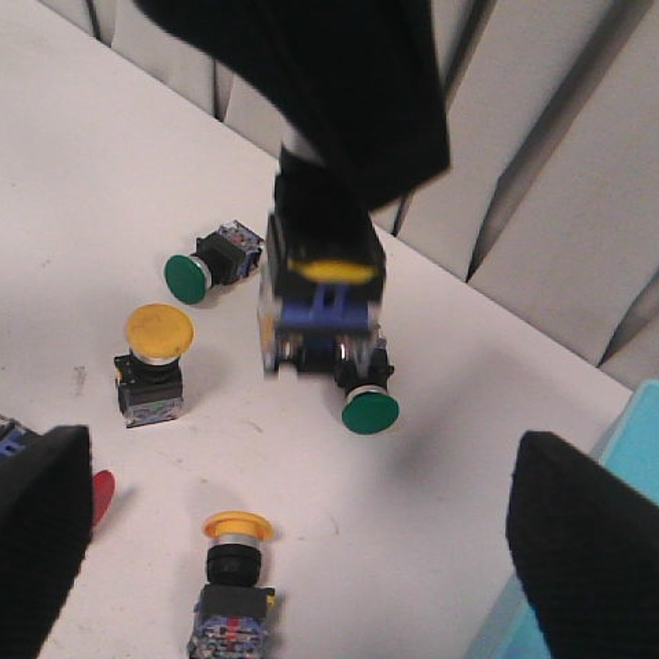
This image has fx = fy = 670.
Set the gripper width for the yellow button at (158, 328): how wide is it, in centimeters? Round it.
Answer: 4 cm
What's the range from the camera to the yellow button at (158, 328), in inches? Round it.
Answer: 15 in
